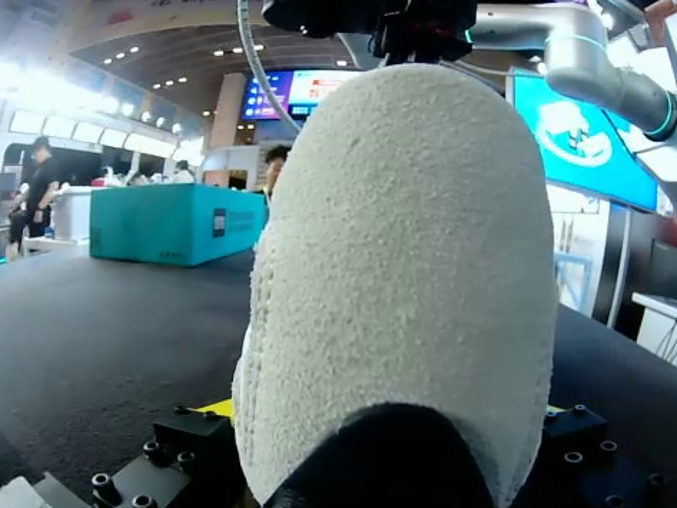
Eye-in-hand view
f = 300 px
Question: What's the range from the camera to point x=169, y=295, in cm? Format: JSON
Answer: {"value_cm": 31.7}

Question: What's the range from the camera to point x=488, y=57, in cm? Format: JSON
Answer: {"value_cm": 445.2}

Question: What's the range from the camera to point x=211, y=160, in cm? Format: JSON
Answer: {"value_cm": 577.5}

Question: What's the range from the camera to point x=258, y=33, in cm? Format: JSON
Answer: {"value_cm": 518.2}

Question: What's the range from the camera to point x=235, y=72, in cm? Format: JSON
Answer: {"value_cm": 613.9}

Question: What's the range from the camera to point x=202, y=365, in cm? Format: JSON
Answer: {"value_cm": 18.0}

